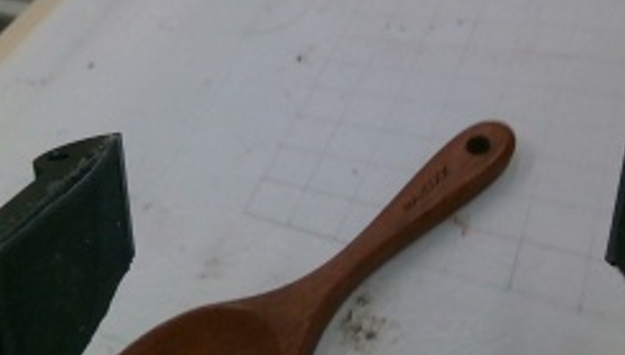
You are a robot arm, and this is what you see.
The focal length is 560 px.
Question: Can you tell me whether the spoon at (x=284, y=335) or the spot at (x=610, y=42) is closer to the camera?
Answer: spoon at (x=284, y=335)

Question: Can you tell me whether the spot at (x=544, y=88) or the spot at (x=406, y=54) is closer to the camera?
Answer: spot at (x=544, y=88)

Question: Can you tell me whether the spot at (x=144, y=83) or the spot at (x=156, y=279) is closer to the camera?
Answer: spot at (x=156, y=279)

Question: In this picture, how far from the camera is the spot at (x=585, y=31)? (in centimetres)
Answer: 25.9

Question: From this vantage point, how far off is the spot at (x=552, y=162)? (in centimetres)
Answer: 22.6

